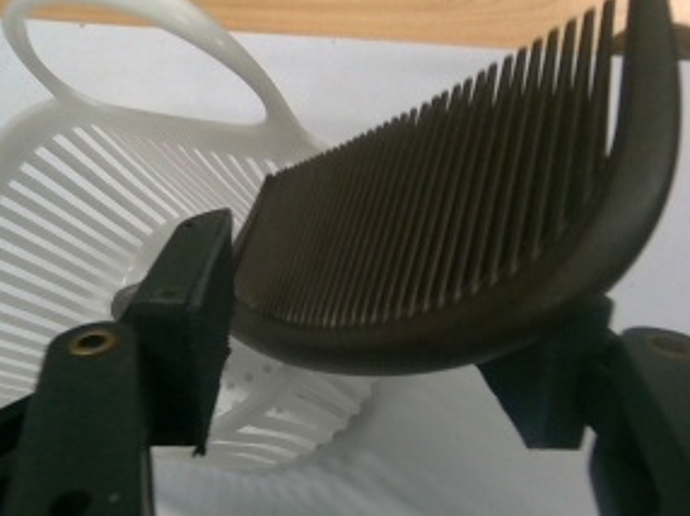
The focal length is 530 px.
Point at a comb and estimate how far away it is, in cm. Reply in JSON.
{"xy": [433, 242], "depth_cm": 6.6}
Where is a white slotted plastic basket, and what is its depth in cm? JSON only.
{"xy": [95, 172], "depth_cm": 20.6}
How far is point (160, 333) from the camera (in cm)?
7.2
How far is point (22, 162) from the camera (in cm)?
18.7
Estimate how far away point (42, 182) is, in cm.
20.0
